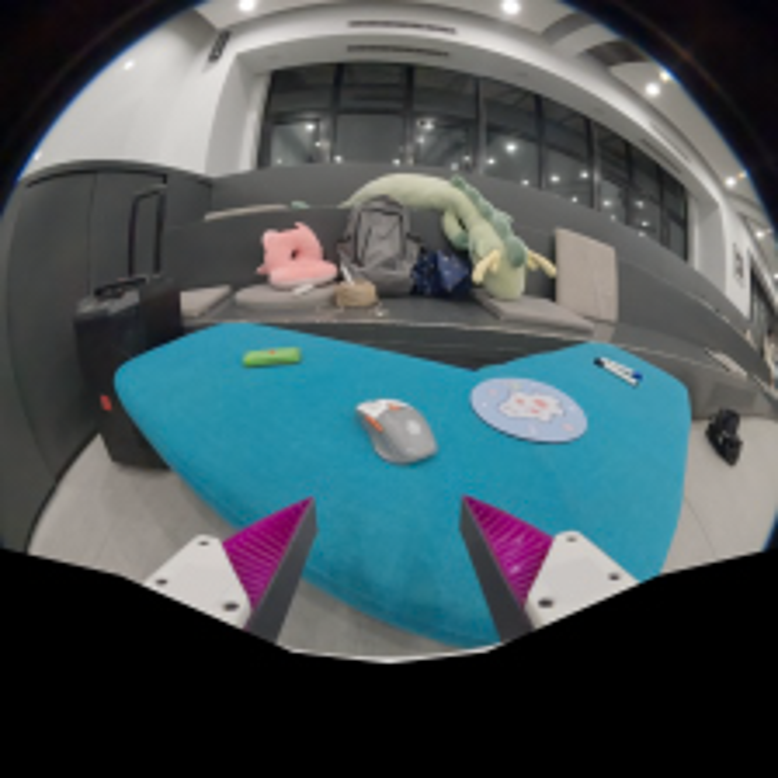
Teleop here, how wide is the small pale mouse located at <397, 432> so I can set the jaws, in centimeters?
Approximately 6.5 cm
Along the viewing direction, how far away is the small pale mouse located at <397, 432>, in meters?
Approximately 0.337 m
